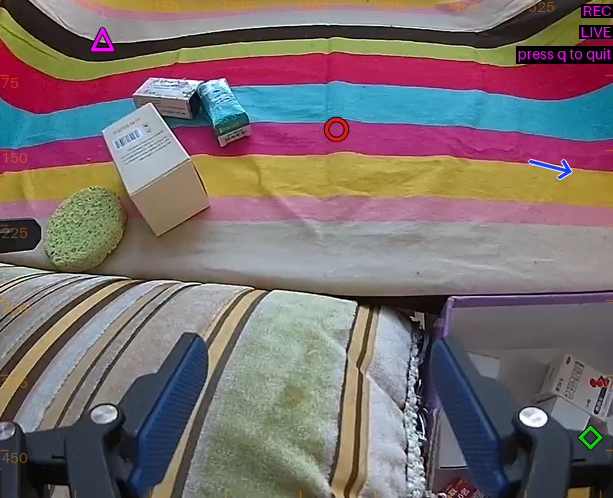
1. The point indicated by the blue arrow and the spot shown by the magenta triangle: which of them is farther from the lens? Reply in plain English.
The spot shown by the magenta triangle, by depth.
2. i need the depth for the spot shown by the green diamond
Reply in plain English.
6.2 cm.
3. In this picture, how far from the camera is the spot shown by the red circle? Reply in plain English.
The depth is 32.3 cm.
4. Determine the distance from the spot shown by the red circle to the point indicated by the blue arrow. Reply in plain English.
approx 21.9 cm
